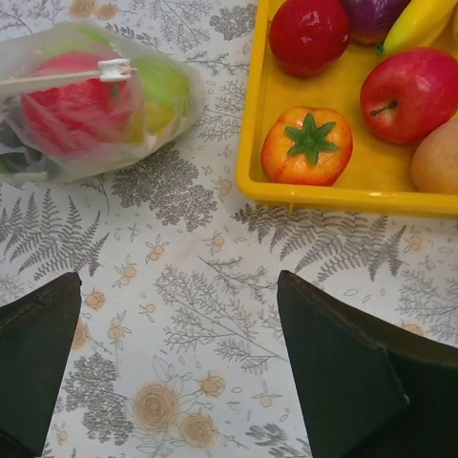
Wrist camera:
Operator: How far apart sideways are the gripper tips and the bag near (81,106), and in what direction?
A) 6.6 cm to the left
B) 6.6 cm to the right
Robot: A
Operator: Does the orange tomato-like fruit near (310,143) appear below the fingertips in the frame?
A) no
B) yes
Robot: A
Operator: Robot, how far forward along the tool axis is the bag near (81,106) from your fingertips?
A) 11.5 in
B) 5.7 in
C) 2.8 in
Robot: B
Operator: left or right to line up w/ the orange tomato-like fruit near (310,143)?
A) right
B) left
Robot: A
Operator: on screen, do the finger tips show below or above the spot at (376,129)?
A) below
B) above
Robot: A
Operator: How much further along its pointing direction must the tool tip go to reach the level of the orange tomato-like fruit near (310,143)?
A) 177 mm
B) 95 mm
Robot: A
